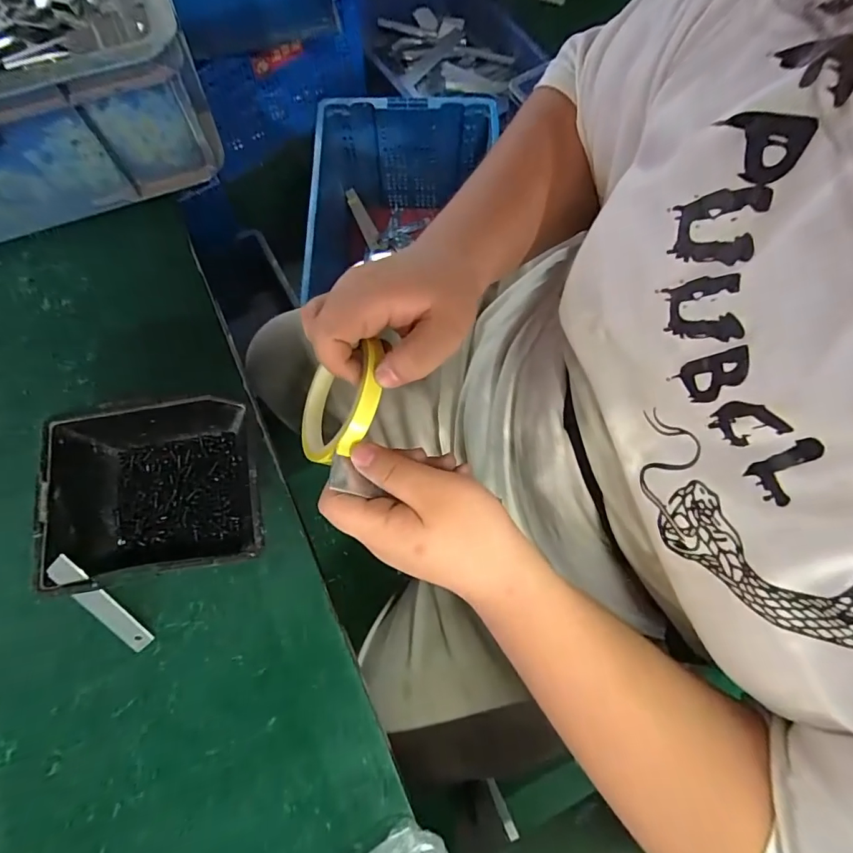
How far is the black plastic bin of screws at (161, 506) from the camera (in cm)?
33.4
